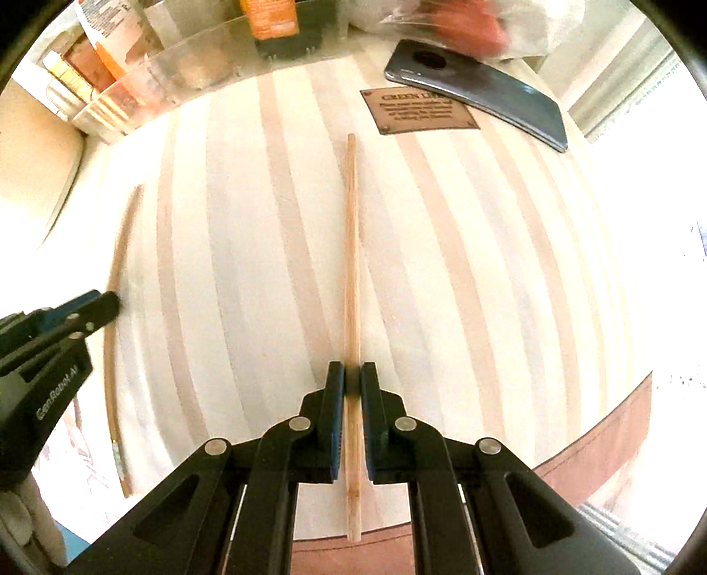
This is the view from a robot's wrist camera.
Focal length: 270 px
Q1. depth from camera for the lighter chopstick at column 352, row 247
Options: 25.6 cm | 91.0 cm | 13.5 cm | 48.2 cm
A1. 13.5 cm

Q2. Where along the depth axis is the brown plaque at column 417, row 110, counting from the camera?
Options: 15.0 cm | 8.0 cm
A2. 15.0 cm

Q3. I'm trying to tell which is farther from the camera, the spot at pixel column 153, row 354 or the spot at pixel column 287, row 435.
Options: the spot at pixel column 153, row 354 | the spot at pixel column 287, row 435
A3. the spot at pixel column 153, row 354

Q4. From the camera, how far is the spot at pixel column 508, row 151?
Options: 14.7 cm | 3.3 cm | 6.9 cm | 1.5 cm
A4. 14.7 cm

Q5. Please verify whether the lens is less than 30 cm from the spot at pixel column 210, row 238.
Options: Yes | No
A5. Yes

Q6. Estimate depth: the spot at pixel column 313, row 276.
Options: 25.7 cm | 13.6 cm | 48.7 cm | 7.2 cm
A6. 13.6 cm

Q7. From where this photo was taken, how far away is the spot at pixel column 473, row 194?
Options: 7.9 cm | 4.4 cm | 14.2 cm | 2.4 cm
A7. 14.2 cm

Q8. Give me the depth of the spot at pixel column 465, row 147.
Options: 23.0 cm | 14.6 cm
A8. 14.6 cm

